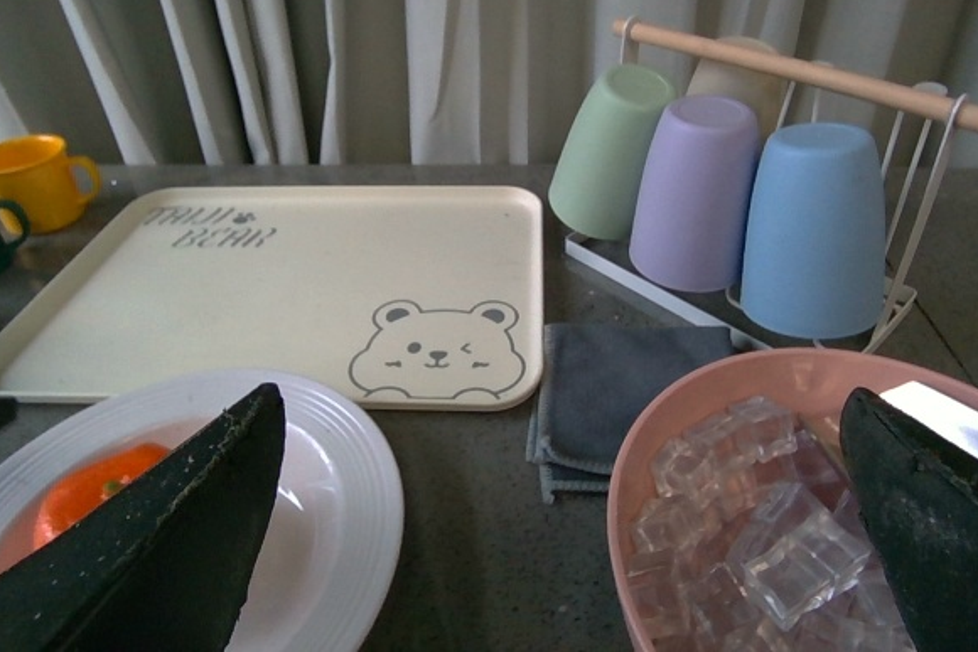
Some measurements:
<question>How far ahead along the tool axis is the pink bowl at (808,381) from the TCP?</question>
<answer>16.0cm</answer>
<question>What direction, left or right, puts the gripper in line with the pink bowl?</question>
<answer>Right</answer>
